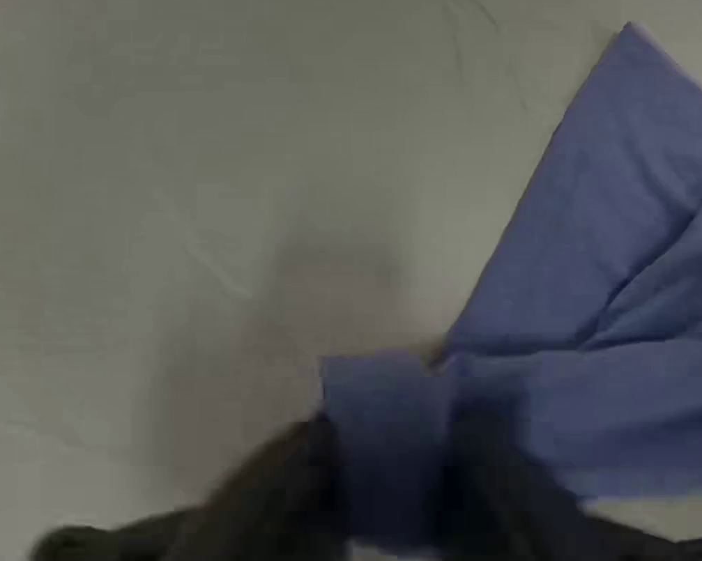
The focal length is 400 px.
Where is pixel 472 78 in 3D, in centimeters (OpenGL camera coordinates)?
(6.4, 11.0, -18.8)

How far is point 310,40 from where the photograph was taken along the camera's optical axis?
194mm

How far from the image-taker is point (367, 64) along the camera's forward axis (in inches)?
7.33

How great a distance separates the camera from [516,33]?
219mm

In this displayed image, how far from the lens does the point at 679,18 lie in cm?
34.4

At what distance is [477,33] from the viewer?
0.697 ft

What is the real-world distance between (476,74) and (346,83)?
7.4cm

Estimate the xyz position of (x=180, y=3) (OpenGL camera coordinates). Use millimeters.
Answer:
(-125, 186, -213)

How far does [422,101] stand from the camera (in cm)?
17.7

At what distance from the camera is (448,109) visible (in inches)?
6.93

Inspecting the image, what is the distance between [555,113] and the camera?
18.5 cm

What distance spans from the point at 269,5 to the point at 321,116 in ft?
0.375

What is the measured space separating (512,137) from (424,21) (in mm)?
109

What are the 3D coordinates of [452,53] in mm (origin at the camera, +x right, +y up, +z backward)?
(56, 131, -198)

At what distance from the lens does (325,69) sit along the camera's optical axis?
0.184 metres
